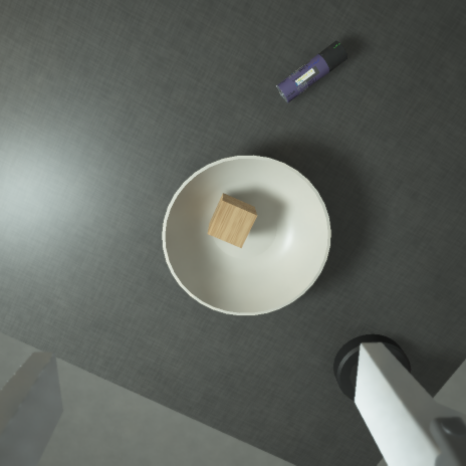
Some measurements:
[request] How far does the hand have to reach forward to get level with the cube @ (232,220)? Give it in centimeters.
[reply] 28.6 cm
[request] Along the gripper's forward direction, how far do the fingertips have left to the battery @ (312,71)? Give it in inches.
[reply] 12.0 in
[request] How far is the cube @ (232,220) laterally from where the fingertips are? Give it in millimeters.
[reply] right 26 mm
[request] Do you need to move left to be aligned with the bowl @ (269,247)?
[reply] nope
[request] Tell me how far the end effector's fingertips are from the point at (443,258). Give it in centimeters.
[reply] 42.9 cm
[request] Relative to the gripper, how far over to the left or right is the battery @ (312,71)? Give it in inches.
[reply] right 4.1 in
